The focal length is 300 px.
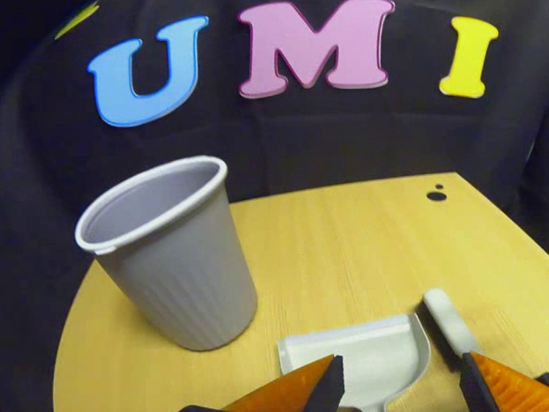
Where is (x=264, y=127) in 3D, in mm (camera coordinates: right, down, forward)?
(-28, -160, 522)

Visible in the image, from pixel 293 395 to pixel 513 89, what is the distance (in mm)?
673

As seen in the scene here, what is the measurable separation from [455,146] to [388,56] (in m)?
0.26

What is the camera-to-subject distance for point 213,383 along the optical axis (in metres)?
0.26

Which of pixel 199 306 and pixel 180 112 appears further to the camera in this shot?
pixel 180 112

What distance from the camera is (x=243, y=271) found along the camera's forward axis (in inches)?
11.58

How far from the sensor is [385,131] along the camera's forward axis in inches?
20.29

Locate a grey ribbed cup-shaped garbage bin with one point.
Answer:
[170, 253]

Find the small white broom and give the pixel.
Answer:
(450, 322)

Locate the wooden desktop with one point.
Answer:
(342, 243)

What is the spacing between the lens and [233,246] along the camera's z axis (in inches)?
10.74

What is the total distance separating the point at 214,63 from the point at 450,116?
1.500ft

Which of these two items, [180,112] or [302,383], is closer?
[302,383]

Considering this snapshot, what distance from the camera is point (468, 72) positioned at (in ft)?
1.37

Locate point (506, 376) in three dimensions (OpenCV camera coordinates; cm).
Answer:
(8.6, 7.7, 7.0)

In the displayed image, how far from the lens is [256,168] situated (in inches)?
22.48

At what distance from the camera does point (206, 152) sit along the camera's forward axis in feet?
1.80

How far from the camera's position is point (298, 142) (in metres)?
0.54

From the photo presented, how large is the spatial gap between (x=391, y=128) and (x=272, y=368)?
0.49 meters

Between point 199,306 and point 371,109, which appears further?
point 371,109

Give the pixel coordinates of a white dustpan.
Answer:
(369, 364)
